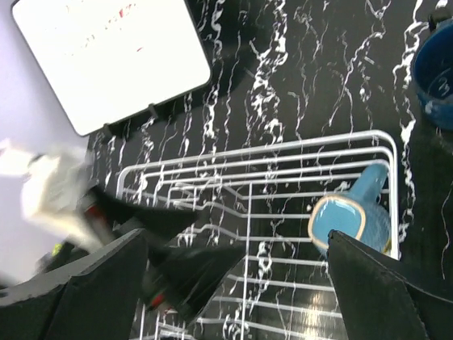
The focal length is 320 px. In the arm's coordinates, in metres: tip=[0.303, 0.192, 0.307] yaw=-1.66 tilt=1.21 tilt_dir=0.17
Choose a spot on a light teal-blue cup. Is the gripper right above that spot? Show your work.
Light teal-blue cup: at (353, 211)
Going straight down, the gripper lands at: (373, 262)
Error right in the image ≈ 0.013 m (measured in the arm's xy plane; from this camera angle, the point appears left of the landing spot)
Error up in the image ≈ 0.040 m
Image right, in the arm's axes = (cos(yaw), sin(yaw)) = (cos(-1.66), sin(-1.66)) = (-0.089, -0.996)
Image up, in the arm's axes = (-sin(yaw), cos(yaw)) = (0.996, -0.089)
Move = error right × image right + error up × image up = 0.013 × (-0.089, -0.996) + 0.040 × (0.996, -0.089) = (0.039, -0.017) m
Goal = tip + move = (0.303, 0.192) + (0.039, -0.017) = (0.342, 0.175) m
Distance to move = √(0.039² + (-0.017)²) = 0.043 m
Lined up (within 0.02 m)? 0.043 ≥ 0.02, so no
